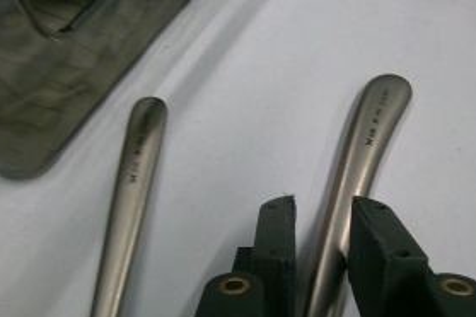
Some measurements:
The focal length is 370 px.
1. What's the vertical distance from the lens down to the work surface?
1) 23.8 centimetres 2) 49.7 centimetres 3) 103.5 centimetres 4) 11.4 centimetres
4
